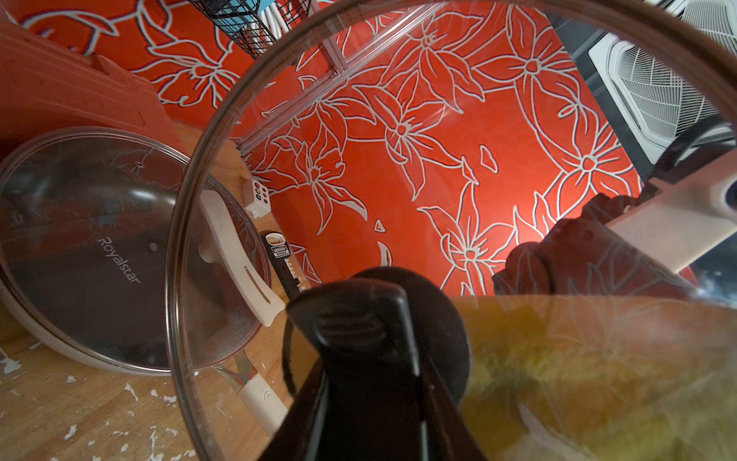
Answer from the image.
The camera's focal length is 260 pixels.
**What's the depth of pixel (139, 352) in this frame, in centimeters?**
24.6

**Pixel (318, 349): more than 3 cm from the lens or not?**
Yes.

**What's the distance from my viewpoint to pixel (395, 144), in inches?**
31.1

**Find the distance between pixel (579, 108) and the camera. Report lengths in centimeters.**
70.3

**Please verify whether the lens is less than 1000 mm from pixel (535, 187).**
Yes.

